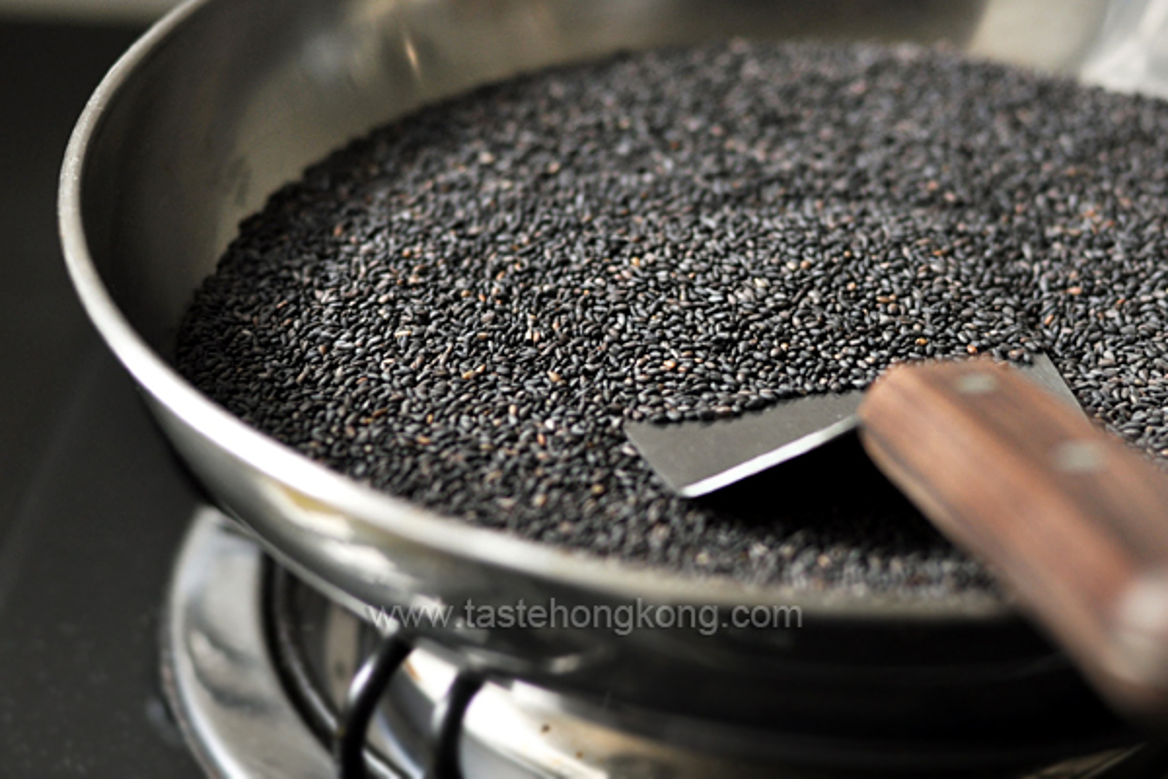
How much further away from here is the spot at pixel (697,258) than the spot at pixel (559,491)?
The spot at pixel (697,258) sits 5.9 centimetres further back.
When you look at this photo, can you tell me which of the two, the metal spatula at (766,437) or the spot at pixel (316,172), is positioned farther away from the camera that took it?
The spot at pixel (316,172) is the farther one.
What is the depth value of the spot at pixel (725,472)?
The spot at pixel (725,472) sits about 32.5 centimetres away.
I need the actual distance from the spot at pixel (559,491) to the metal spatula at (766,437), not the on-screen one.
Roughly 4.5 centimetres in a straight line.
